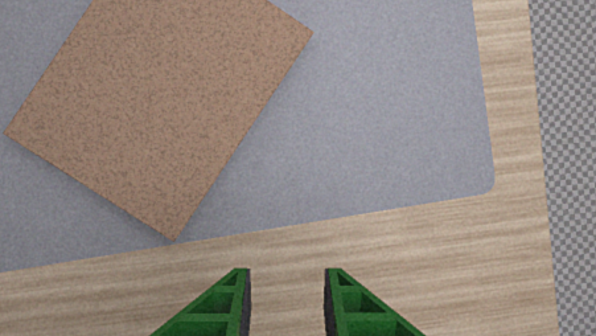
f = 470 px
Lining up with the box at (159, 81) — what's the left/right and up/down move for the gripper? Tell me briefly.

Slide 7.2 cm to the left and 1.8 cm up.

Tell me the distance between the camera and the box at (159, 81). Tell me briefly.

Roughly 26.4 cm.

